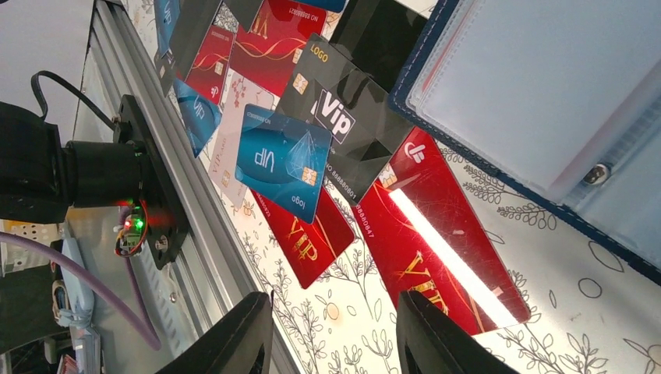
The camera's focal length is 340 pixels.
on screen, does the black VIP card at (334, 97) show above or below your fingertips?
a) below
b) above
b) above
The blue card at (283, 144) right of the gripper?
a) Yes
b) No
b) No
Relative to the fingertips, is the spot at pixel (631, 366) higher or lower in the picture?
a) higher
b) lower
b) lower
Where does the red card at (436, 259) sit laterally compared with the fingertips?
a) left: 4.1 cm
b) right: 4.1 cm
b) right: 4.1 cm
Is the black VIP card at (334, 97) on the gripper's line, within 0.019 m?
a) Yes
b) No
b) No
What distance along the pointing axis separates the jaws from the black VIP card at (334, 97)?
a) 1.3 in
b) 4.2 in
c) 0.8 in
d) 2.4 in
b) 4.2 in
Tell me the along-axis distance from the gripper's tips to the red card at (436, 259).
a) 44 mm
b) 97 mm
a) 44 mm
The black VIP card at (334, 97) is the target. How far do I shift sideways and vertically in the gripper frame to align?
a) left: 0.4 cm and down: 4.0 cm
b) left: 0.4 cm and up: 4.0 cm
b) left: 0.4 cm and up: 4.0 cm
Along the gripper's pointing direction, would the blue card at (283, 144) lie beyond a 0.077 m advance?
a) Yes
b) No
a) Yes
